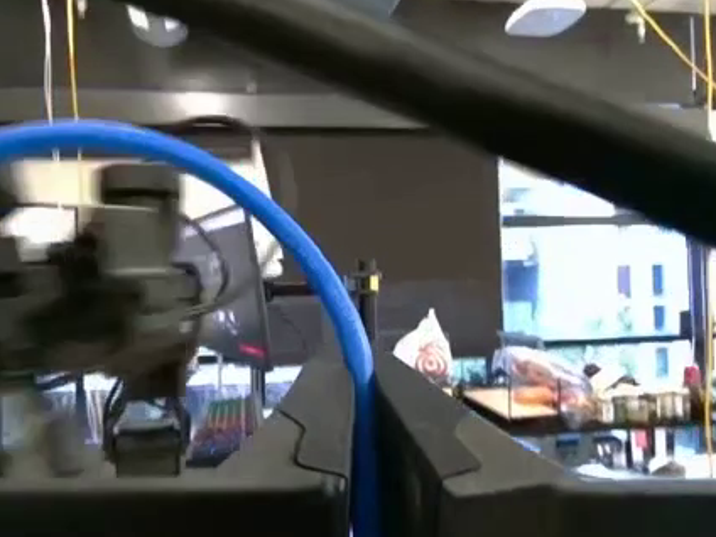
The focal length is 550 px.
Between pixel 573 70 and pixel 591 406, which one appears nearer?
pixel 591 406

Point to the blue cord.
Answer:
(357, 370)

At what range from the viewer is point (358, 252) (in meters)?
3.482

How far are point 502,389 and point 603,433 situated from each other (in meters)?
0.456

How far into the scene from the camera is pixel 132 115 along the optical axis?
3.186 m

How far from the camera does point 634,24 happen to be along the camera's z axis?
4022 mm

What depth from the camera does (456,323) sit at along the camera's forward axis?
3.569 m

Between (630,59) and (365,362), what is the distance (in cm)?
458.5

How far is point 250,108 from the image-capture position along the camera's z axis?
3371mm

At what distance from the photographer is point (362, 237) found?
11.472ft

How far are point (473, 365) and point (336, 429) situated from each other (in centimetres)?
362.3

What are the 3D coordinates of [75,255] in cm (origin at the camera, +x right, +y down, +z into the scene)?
(-14.4, -0.6, 26.3)

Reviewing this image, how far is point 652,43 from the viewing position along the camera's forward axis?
403.3 cm

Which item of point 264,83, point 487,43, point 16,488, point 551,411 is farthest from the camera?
point 487,43

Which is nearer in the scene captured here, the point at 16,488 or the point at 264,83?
the point at 16,488

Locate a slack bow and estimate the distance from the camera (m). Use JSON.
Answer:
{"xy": [92, 134], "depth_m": 0.100}

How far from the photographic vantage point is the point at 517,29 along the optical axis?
7.357 ft

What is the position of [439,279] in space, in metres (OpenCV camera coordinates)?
(0.515, 0.072, 3.579)

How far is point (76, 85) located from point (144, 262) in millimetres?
3471
